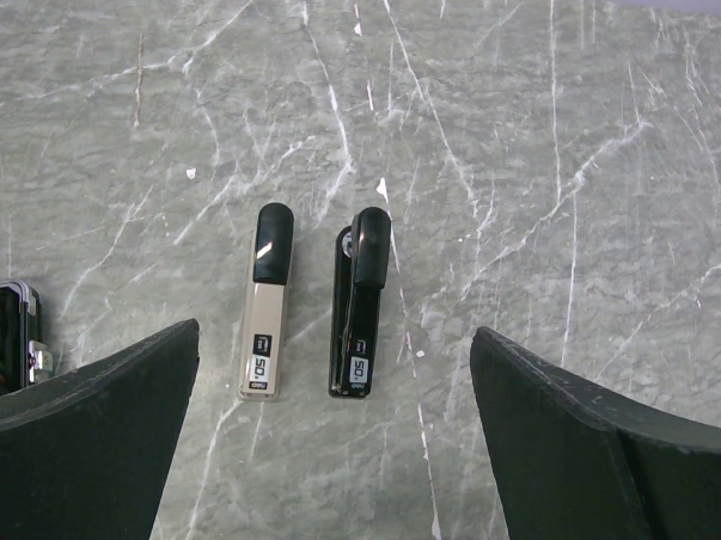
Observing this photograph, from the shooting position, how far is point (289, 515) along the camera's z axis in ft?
1.130

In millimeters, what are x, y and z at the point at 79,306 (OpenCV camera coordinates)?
(-218, 28, 356)

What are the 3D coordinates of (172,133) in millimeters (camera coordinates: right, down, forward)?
(-170, -124, 422)

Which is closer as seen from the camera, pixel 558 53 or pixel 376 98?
pixel 376 98

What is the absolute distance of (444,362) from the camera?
41.3 centimetres

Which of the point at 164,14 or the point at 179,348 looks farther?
the point at 164,14

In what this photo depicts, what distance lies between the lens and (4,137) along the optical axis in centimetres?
38.4

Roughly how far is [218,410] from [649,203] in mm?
510

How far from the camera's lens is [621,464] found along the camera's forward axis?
66mm

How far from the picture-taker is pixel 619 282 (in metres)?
0.490

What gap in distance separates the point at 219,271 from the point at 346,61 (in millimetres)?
267

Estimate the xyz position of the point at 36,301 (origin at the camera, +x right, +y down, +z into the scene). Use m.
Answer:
(-0.231, 0.023, 0.327)

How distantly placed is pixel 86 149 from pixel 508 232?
1.309 ft

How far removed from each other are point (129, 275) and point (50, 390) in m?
0.311

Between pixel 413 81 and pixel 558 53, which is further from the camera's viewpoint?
pixel 558 53

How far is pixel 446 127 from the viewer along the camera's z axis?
0.501 metres

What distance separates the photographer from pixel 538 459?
94 millimetres

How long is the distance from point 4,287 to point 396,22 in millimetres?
464

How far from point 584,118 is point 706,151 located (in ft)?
0.573

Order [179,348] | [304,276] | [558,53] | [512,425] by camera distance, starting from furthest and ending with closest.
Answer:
[558,53]
[304,276]
[179,348]
[512,425]

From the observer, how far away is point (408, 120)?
1.612ft

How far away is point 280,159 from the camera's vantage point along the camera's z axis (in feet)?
1.444

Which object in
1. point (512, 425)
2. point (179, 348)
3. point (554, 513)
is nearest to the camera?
point (554, 513)
